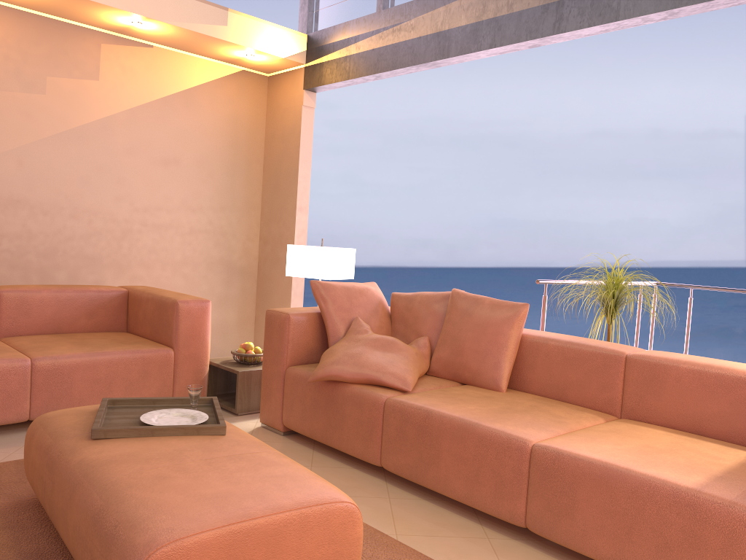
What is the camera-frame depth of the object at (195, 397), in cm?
255.4
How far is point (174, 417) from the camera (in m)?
2.353
